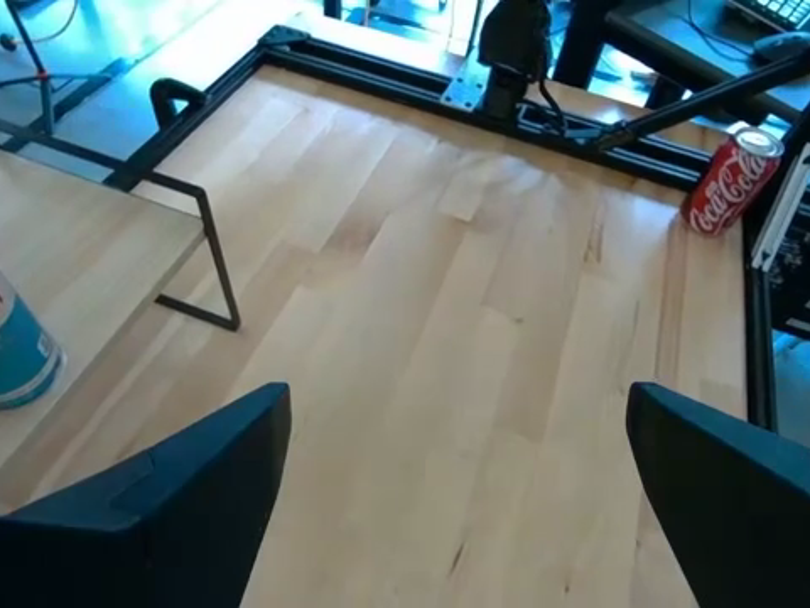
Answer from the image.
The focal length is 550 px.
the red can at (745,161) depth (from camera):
0.60m.
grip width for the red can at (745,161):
0.06m.
